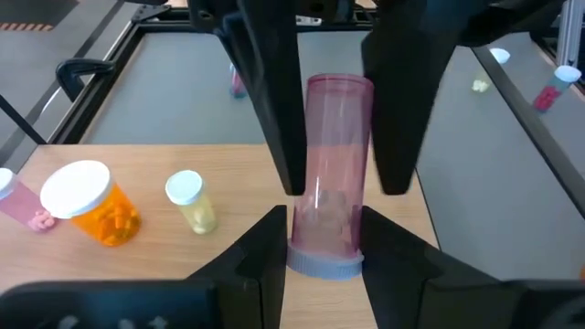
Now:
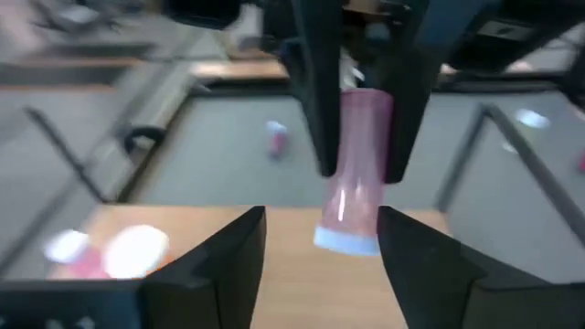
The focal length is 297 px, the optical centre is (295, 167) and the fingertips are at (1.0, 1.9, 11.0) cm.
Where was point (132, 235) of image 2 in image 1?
[71, 171]
